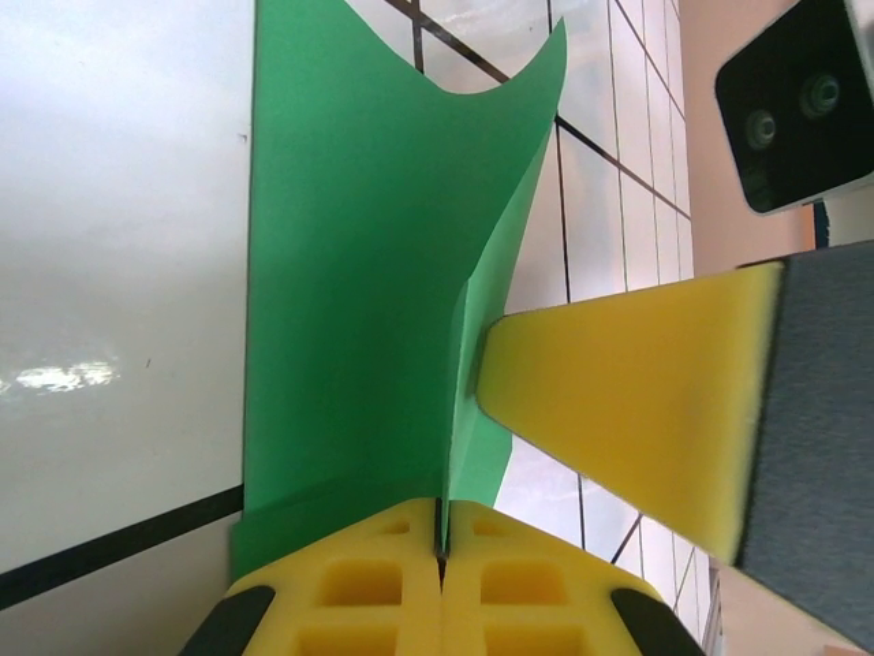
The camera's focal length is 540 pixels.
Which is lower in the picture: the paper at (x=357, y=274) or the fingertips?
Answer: the fingertips
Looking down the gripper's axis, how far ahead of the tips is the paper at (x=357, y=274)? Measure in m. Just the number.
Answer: 0.034
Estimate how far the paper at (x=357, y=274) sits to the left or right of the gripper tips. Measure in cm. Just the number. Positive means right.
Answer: -1.7
